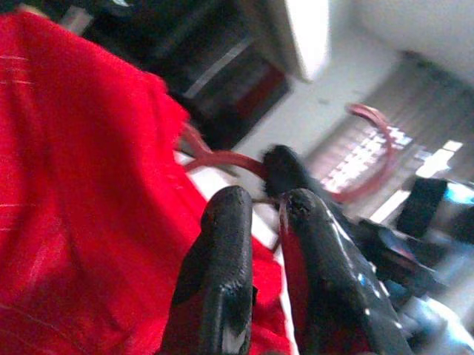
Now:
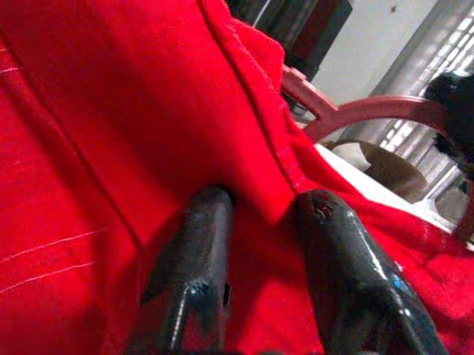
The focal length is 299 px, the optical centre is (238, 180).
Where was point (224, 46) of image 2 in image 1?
moved
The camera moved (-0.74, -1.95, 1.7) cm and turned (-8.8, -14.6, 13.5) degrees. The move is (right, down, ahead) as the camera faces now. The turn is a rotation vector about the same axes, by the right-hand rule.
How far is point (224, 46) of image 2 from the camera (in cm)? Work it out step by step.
Match in image 1: it moved, so can't triangulate
Depth ≈ 8.8 cm
